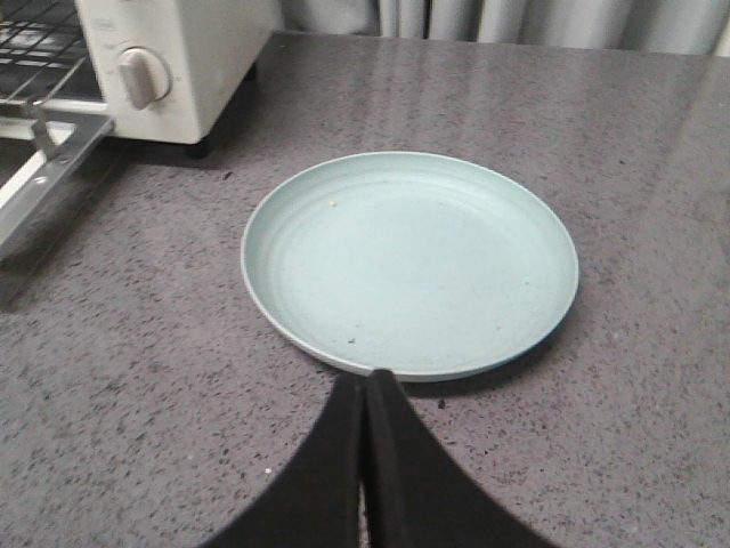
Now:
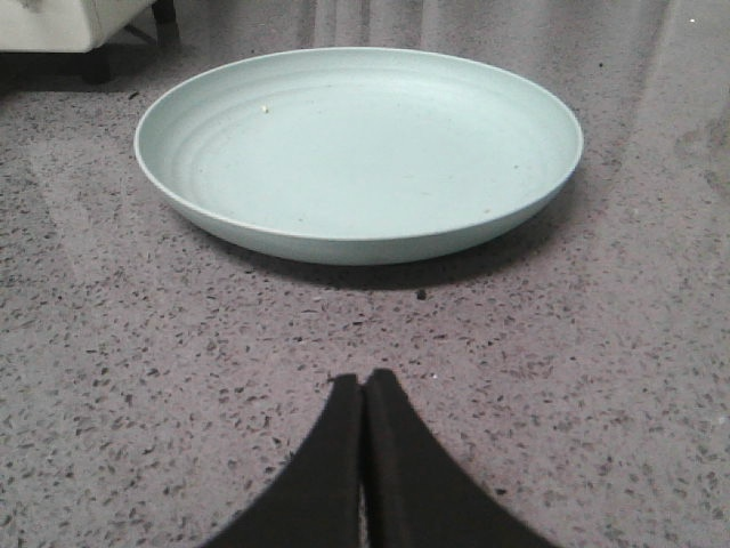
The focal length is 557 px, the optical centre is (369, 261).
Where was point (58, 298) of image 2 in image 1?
[189, 386]
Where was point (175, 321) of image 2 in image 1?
[269, 413]
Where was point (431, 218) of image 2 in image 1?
[455, 332]
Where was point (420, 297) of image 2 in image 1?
[440, 406]
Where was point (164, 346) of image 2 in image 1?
[264, 434]
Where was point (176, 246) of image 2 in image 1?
[267, 342]
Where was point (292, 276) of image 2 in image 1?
hidden
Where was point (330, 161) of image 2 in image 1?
[381, 265]
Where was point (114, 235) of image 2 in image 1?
[223, 329]
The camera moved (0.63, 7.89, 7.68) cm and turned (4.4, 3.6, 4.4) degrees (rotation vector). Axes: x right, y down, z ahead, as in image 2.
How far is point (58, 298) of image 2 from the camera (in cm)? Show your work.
Same point in image 1: (189, 386)
Lens distortion: small
Without the rotation = (189, 386) rotated by (-4.4, -3.6, -4.4) degrees = (157, 451)
Disparity in y = 451 − 298 = 153 px
Pixels from centre = 451 − 261 = 190 px
Depth = (focal length × move down − pixels from centre × move ahead) / disparity = (557 × 7.89 − 190 × 7.68) / 153 = (4394.73 − 1459.2) / 153 = 2935.53 / 153 = 19.2 cm
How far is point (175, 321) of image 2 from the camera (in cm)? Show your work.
Same point in image 1: (269, 413)
Lens distortion: small
Without the rotation = (269, 413) rotated by (-4.4, -3.6, -4.4) degrees = (244, 471)
Disparity in y = 471 − 321 = 150 px
Pixels from centre = 471 − 261 = 210 px
Depth = (focal length × move down − pixels from centre × move ahead) / disparity = (557 × 7.89 − 210 × 7.68) / 150 = (4394.73 − 1612.8) / 150 = 2781.93 / 150 = 18.5 cm
